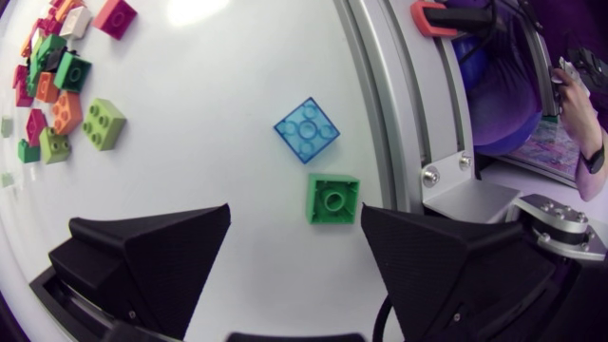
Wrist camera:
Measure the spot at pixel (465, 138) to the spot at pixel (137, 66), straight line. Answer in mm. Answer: About 269 millimeters.
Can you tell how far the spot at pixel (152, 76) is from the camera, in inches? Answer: About 5 inches.
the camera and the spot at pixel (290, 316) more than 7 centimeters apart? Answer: Yes.
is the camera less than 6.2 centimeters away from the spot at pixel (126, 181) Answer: No.
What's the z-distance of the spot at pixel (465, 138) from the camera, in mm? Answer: About 127 millimeters.
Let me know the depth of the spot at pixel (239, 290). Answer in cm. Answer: About 16 centimeters.
